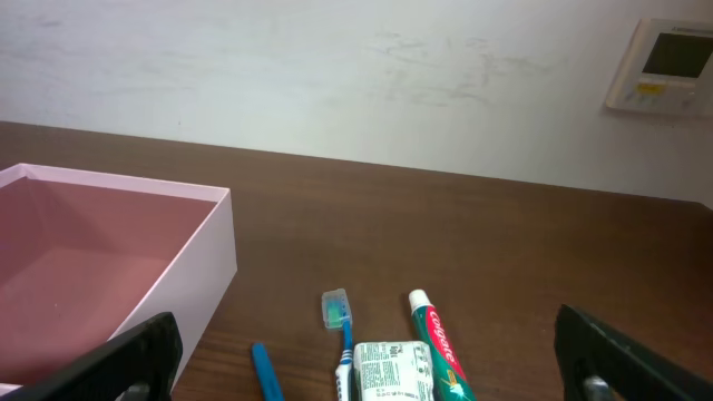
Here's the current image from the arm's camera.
Which way should I jog the tool to line it up with the red-and-green toothpaste tube at (453, 379), left or right?
Right
Based on the wrist camera, what up or down move of the end effector aligns it with the red-and-green toothpaste tube at (453, 379) in cm? A rough figure will do. Don't use digits.
Fifteen centimetres down
How much more must the gripper move forward for its fingers to be level with the red-and-green toothpaste tube at (453, 379) in cm? A rough figure will do. Don't use digits.
Eleven centimetres
